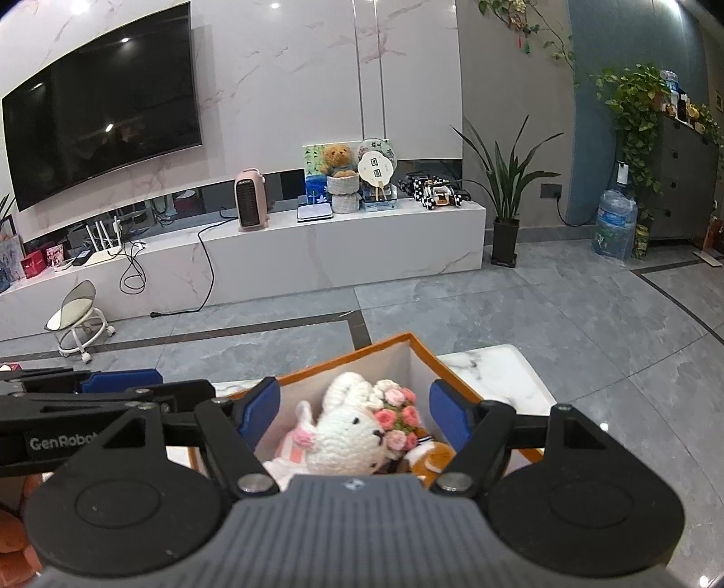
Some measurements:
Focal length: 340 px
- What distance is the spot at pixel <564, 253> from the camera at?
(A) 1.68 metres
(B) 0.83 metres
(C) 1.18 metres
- A
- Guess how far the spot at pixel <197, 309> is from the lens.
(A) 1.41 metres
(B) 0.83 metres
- A
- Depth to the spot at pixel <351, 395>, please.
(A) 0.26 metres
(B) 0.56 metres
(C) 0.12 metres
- A
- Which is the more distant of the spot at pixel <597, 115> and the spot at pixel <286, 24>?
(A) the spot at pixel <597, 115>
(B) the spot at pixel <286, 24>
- A
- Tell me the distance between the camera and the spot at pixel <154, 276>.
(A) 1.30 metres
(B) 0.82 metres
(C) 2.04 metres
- A
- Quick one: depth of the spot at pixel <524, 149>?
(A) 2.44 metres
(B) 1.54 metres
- B
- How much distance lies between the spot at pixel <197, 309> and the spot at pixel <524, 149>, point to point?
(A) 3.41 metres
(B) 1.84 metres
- B
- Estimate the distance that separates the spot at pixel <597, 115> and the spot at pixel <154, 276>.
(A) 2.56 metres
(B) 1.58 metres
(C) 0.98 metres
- A
